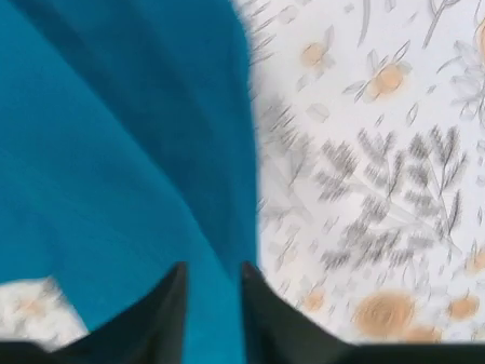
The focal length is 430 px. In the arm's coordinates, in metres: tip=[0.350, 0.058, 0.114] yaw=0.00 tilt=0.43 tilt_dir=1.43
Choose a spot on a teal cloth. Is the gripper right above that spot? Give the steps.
Teal cloth: at (61, 120)
Spot straight below the gripper: (204, 179)
Offset right in the image ~ -0.071 m
Offset up in the image ~ 0.034 m
Image right, in the arm's axes = (cos(yaw), sin(yaw)) = (cos(0.00), sin(0.00)) = (1.000, 0.000)
Image up, in the arm's axes = (-sin(yaw), cos(yaw)) = (0.000, 1.000)
Move = offset right * image right + offset up * image up = -0.071 * (1.000, 0.000) + 0.034 * (0.000, 1.000) = (-0.071, 0.034) m
Target = tip + move = (0.350, 0.058) + (-0.071, 0.034) = (0.279, 0.092) m
Distance to move = sqrt((-0.071)**2 + 0.034**2) = 0.079 m
Lined up (within 0.02 m)? 0.079 >= 0.02, so no
